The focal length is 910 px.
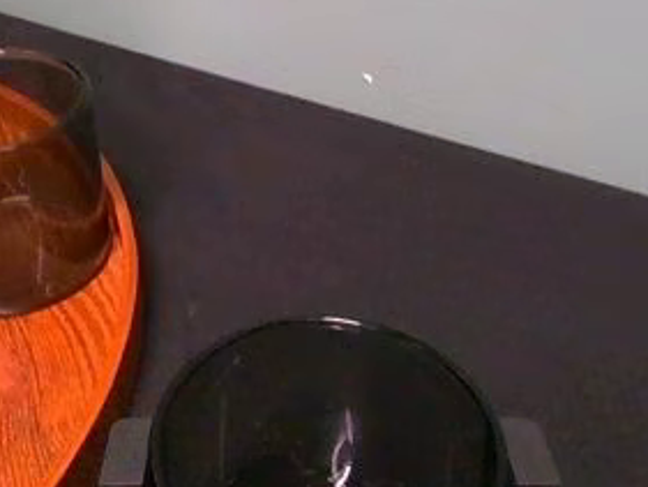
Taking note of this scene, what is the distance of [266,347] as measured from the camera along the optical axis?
0.194 meters

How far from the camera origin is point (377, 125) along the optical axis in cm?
38.1

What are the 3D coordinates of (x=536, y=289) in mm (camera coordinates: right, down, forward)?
(68, 14, 298)

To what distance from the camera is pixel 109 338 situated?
27.1 centimetres

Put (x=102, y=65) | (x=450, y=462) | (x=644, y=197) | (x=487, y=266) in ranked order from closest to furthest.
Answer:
(x=450, y=462) → (x=487, y=266) → (x=644, y=197) → (x=102, y=65)

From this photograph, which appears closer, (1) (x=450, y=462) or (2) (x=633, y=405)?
(1) (x=450, y=462)

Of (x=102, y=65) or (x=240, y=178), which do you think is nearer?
(x=240, y=178)

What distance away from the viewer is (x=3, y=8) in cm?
47.5

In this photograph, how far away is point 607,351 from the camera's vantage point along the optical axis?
276mm

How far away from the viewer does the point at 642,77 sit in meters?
0.326

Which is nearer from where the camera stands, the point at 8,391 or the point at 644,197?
the point at 8,391

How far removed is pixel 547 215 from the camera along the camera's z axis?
0.330 m

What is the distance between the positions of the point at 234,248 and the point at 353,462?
0.121 metres

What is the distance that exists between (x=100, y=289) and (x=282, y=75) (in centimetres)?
15.7

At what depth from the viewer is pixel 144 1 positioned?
16.65 inches

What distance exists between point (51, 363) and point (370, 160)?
0.499 feet

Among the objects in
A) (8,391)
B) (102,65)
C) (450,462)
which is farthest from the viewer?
(102,65)

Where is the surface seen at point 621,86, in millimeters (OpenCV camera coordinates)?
(108, -57, 331)

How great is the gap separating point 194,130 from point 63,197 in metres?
0.116

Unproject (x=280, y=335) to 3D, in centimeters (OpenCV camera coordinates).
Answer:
(-0.9, 1.9, 19.4)

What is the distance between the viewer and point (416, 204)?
1.099 feet

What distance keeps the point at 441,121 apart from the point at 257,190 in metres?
0.087

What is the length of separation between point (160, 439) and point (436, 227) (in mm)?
172
